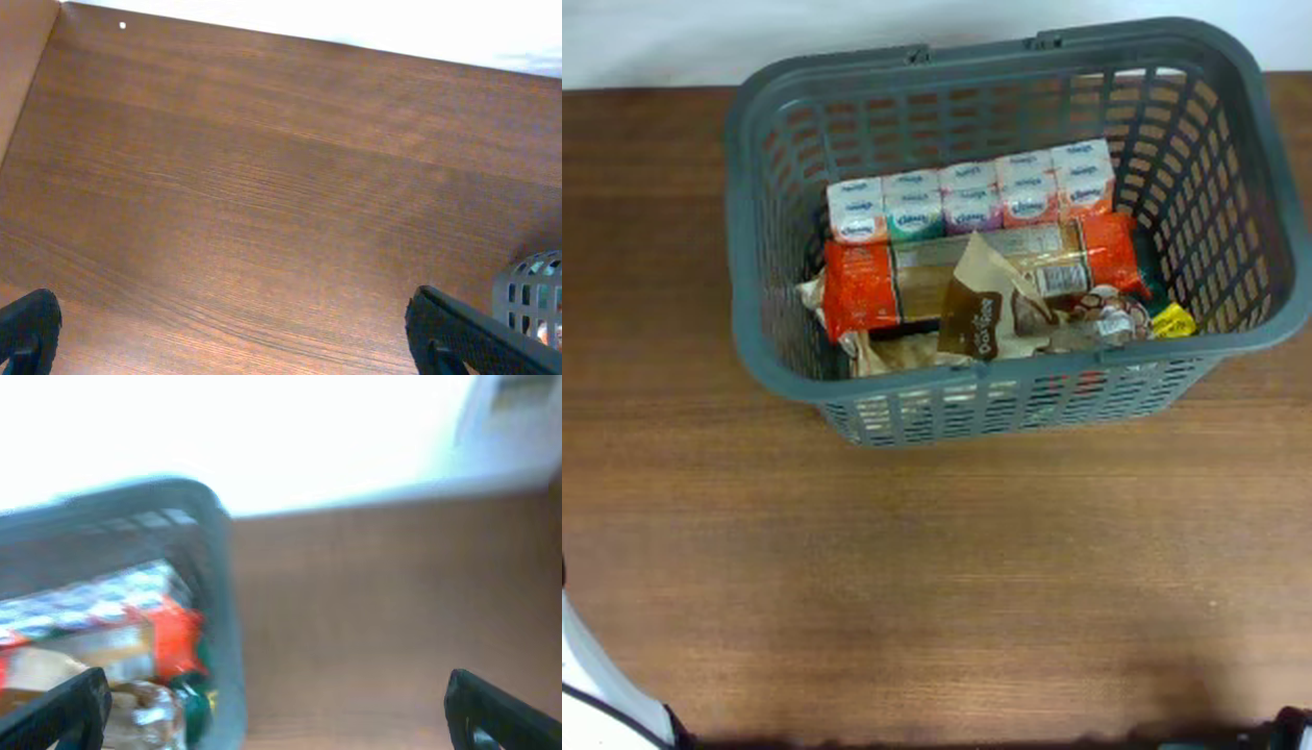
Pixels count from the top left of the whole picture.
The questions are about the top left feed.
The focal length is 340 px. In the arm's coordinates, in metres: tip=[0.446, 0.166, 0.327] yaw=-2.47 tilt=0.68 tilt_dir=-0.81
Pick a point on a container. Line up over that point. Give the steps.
Container: at (544, 297)
Where the gripper would land: (262, 274)
Error right in the picture ≈ 0.271 m
Error up in the picture ≈ -0.017 m
Picture right, in the arm's axes = (cos(yaw), sin(yaw)) = (cos(-2.47), sin(-2.47)) = (-0.783, -0.622)
Picture up, in the arm's axes = (-sin(yaw), cos(yaw)) = (0.622, -0.783)
Move = error right × picture right + error up × picture up = 0.271 × (-0.783, -0.622) + (-0.017) × (0.622, -0.783) = (-0.223, -0.155) m
Target = tip + move = (0.446, 0.166) + (-0.223, -0.155) = (0.223, 0.011) m
Distance to move = √((-0.223)² + (-0.155)²) = 0.272 m
Lined up to begin with (within 0.02 m)? 0.272 ≥ 0.02, so no
